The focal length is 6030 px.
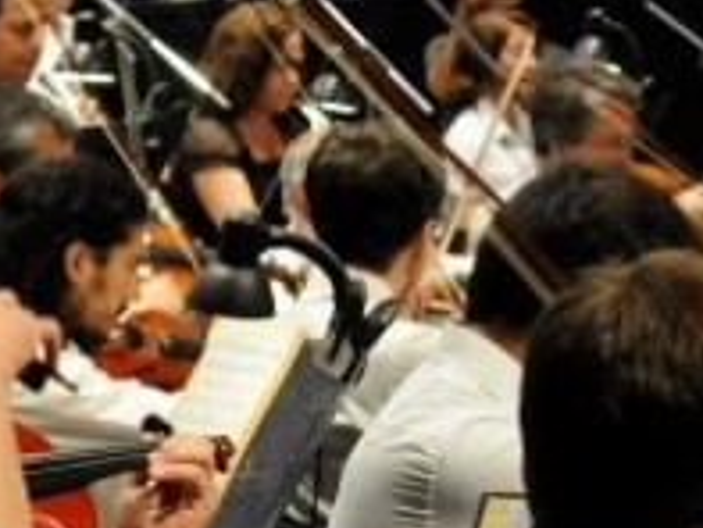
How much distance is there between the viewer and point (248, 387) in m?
8.12

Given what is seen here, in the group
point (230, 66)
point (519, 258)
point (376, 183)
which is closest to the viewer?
point (519, 258)

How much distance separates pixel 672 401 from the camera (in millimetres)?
4471

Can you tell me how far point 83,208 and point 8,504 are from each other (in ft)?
15.2

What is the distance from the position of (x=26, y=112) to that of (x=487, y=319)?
13.9 ft

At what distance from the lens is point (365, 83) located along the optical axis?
7959mm

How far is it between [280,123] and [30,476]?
29.1 feet

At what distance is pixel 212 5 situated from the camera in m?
15.6

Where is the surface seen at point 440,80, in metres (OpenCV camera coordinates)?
(0.26, -0.54, 17.80)

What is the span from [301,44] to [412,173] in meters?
5.44

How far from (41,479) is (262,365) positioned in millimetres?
2070

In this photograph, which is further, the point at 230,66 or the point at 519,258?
the point at 230,66

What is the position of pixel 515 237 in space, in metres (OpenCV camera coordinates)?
(0.20, -0.03, 7.25)

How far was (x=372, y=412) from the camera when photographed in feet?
31.0

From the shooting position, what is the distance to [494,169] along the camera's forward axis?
52.6 feet

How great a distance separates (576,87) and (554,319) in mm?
10110

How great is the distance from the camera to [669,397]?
447cm

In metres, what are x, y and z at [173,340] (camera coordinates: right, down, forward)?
(-0.31, 0.13, 10.56)

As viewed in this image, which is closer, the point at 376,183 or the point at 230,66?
the point at 376,183

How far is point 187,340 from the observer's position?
35.0 ft

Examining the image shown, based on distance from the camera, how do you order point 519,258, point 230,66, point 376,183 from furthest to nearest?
point 230,66 → point 376,183 → point 519,258

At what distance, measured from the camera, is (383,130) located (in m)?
9.71
